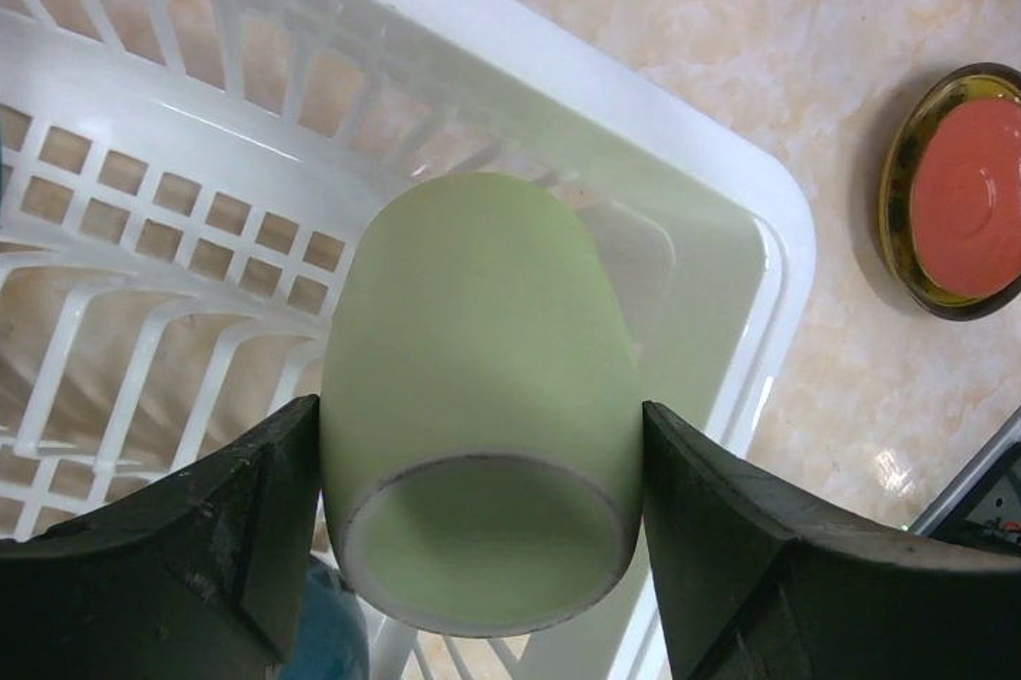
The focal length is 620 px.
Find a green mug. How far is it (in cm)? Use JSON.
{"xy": [480, 407], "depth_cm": 10.7}
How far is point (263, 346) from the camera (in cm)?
25.8
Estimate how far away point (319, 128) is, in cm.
26.2
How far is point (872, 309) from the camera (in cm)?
37.6
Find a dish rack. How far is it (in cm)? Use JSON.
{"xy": [224, 123], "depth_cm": 23.7}
